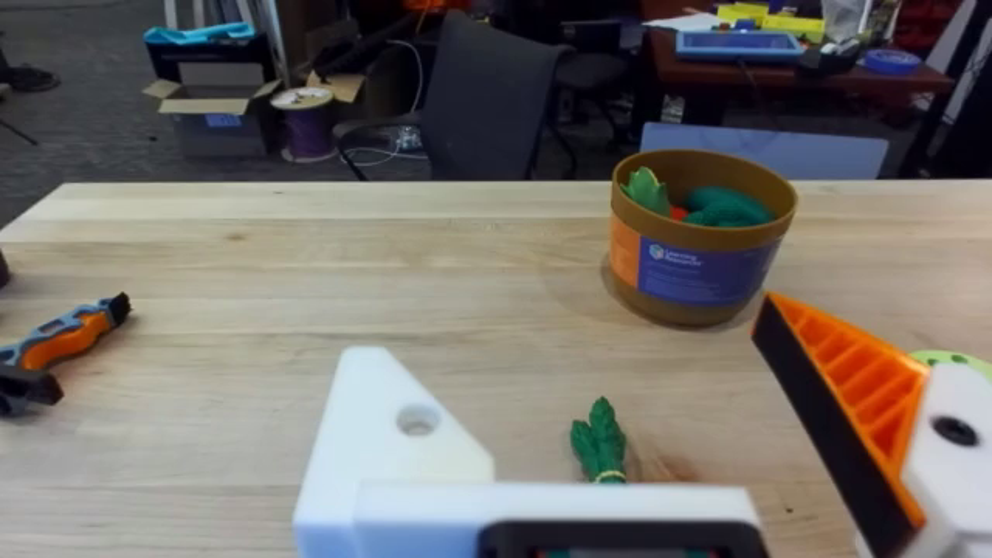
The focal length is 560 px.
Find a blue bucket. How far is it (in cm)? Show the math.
Position in the image: (699, 247)
Opposite edges: (610, 231), (778, 245)
Apparent size = √((778 − 610)² + (245 − 231)²) = 169 px
Real size ≈ 12.0 cm
Depth = focal length × real size / apparent size = 560 × 12.0 / 169 = 39.8 cm
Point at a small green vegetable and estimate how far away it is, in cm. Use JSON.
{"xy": [599, 442], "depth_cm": 33.3}
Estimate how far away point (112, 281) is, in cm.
50.3
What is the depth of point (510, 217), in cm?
59.5
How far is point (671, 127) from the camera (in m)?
1.544
